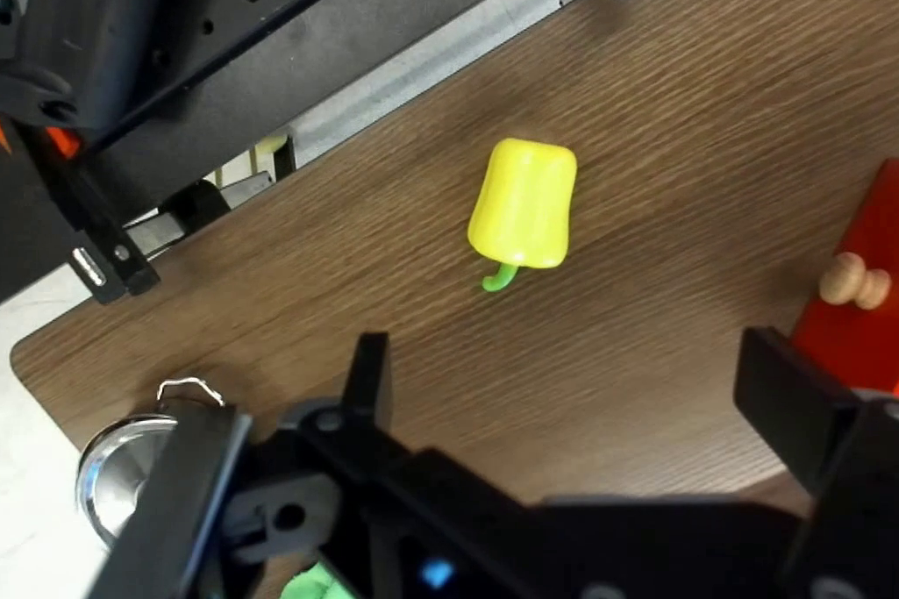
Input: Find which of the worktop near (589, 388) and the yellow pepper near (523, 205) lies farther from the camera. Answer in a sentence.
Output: From the camera's viewpoint, the farther of the worktop near (589, 388) and the yellow pepper near (523, 205) is the worktop.
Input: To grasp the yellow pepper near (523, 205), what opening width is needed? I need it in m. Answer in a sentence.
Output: Measured across, the yellow pepper near (523, 205) comes to 0.047 m.
